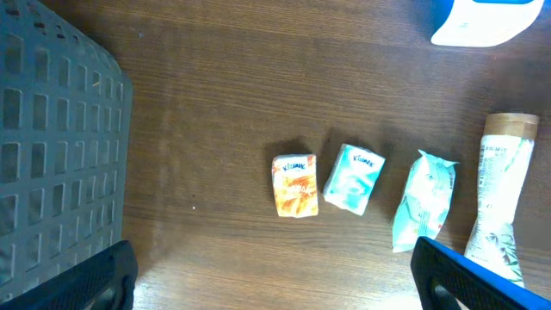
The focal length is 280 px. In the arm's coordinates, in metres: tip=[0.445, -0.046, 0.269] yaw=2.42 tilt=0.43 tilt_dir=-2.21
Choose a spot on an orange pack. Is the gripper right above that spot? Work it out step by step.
Orange pack: at (294, 167)
Where the gripper would land: (283, 178)
Error right in the picture ≈ 0.013 m
Error up in the picture ≈ 0.014 m
Picture right, in the arm's axes = (cos(yaw), sin(yaw)) = (cos(2.42), sin(2.42)) = (-0.751, 0.661)
Picture up, in the arm's axes = (-sin(yaw), cos(yaw)) = (-0.661, -0.751)
Move = error right · picture right + error up · picture up = 0.013 · (-0.751, 0.661) + 0.014 · (-0.661, -0.751) = (-0.019, -0.002) m
New position = tip + move = (0.445, -0.046) + (-0.019, -0.002) = (0.426, -0.048) m
Distance to move = √((-0.019)² + (-0.002)²) = 0.019 m
Lined up (within 0.02 m)? 0.019 < 0.02, so yes
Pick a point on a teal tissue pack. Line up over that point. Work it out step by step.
Teal tissue pack: at (358, 164)
Where the gripper would land: (283, 178)
Error right in the picture ≈ 0.091 m
Error up in the picture ≈ 0.019 m
Picture right, in the arm's axes = (cos(yaw), sin(yaw)) = (cos(2.42), sin(2.42)) = (-0.751, 0.661)
Picture up, in the arm's axes = (-sin(yaw), cos(yaw)) = (-0.661, -0.751)
Move = error right · picture right + error up · picture up = 0.091 · (-0.751, 0.661) + 0.019 · (-0.661, -0.751) = (-0.081, 0.046) m
New position = tip + move = (0.445, -0.046) + (-0.081, 0.046) = (0.364, 0.000) m
Distance to move = √((-0.081)² + 0.046²) = 0.093 m
Lined up before moving (within 0.02 m)? 0.093 ≥ 0.02, so no
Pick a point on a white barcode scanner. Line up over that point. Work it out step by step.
White barcode scanner: at (485, 21)
Where the gripper would land: (283, 178)
Error right in the picture ≈ 0.217 m
Error up in the picture ≈ 0.176 m
Picture right, in the arm's axes = (cos(yaw), sin(yaw)) = (cos(2.42), sin(2.42)) = (-0.751, 0.661)
Picture up, in the arm's axes = (-sin(yaw), cos(yaw)) = (-0.661, -0.751)
Move = error right · picture right + error up · picture up = 0.217 · (-0.751, 0.661) + 0.176 · (-0.661, -0.751) = (-0.279, 0.011) m
New position = tip + move = (0.445, -0.046) + (-0.279, 0.011) = (0.166, -0.035) m
Distance to move = √((-0.279)² + 0.011²) = 0.279 m
Lined up before moving (within 0.02 m)? 0.279 ≥ 0.02, so no
